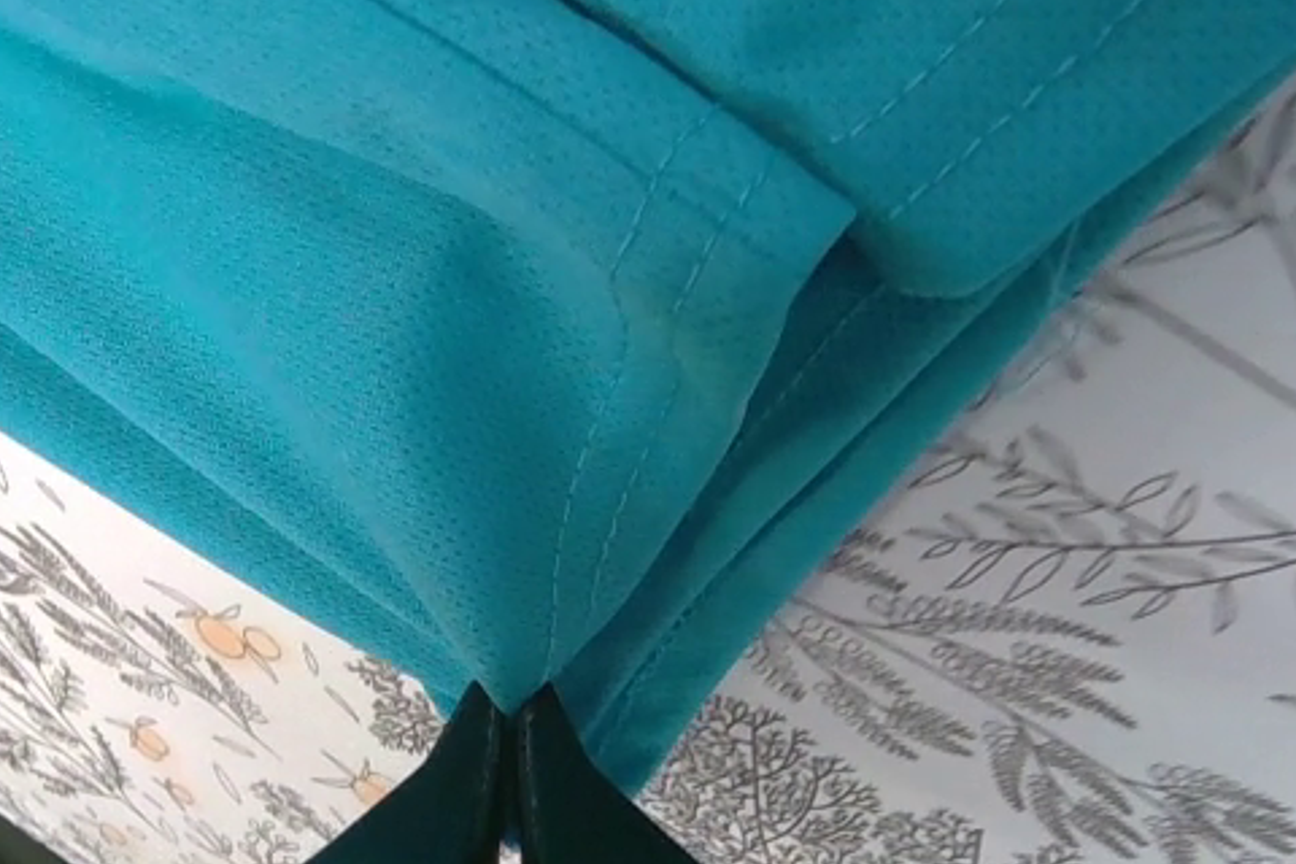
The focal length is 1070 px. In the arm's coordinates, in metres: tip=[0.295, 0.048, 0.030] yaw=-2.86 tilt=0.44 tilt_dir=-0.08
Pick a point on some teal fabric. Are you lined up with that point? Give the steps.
Teal fabric: pixel (500, 268)
Where the gripper would land: (568, 605)
Gap right in the picture ≈ -0.009 m
Gap up in the picture ≈ 0.055 m
Picture right, in the arm's axes = (cos(yaw), sin(yaw)) = (cos(-2.86), sin(-2.86)) = (-0.961, -0.278)
Picture up, in the arm's axes = (-sin(yaw), cos(yaw)) = (0.278, -0.961)
Move = gap right × picture right + gap up × picture up = -0.009 × (-0.961, -0.278) + 0.055 × (0.278, -0.961) = (0.024, -0.050) m
Target = tip + move = (0.295, 0.048) + (0.024, -0.050) = (0.319, -0.002) m
Length of the move = √(0.024² + (-0.050)²) = 0.055 m
Lined up (within 0.02 m)? 0.055 ≥ 0.02, so no
